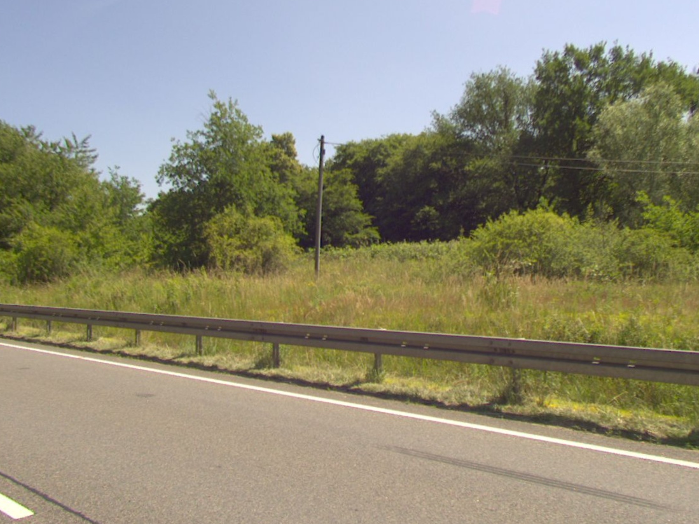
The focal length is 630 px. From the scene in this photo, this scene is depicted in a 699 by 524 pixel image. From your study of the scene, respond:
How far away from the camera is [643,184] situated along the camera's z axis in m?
36.0

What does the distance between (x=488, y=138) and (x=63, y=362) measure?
41983 mm

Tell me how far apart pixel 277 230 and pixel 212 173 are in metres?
4.73

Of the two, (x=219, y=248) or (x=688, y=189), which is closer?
(x=219, y=248)

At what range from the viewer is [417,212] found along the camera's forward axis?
48.2m

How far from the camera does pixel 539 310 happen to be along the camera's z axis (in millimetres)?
10896

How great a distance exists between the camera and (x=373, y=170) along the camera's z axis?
54990 mm

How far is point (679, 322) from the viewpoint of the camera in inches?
349

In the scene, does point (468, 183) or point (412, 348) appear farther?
point (468, 183)

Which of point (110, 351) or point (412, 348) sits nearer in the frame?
point (412, 348)

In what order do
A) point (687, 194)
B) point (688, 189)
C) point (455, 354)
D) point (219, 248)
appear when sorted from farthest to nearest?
point (687, 194), point (688, 189), point (219, 248), point (455, 354)

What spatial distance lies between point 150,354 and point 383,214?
4038 centimetres

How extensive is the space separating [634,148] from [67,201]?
31637 millimetres

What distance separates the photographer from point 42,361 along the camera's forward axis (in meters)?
10.6

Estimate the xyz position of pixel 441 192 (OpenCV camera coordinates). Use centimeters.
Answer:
(727, -537, 5026)

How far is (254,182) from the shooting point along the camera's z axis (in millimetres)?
30082

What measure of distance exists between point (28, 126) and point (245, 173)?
18.1 meters

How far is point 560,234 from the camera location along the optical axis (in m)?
24.3

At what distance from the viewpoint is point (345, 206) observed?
43.8 metres

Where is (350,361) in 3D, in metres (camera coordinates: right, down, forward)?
(0.03, 1.66, 10.89)

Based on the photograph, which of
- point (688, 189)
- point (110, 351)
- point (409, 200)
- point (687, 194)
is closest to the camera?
point (110, 351)

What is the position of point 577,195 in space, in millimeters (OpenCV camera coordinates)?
(16411, -4659, 45962)

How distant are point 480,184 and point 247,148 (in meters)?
22.5
